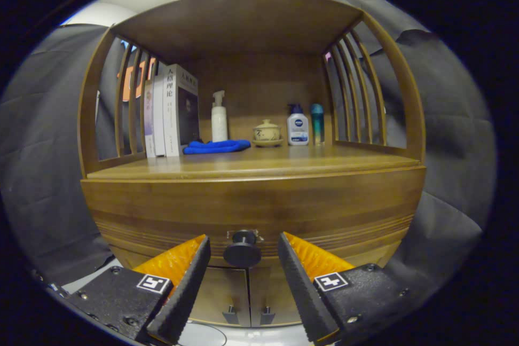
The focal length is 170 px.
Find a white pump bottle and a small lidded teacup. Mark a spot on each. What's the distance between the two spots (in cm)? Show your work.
White pump bottle: pixel (219, 119), depth ~ 47.4 cm
Small lidded teacup: pixel (266, 133), depth ~ 44.8 cm
Difference in the image plane ~ 14.3 cm
Depth difference = 47.4 - 44.8 = 2.6 cm
Total distance = sqrt(difference in the image plane**2 + depth difference**2) = sqrt(14.3**2 + 2.6**2) = 14.5 cm
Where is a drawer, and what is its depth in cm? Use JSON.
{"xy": [325, 227], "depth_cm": 18.1}
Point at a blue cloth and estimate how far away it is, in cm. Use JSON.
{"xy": [217, 146], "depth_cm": 41.5}
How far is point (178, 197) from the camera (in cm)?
18.3
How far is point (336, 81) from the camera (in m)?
0.424
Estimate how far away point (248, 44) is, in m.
0.393
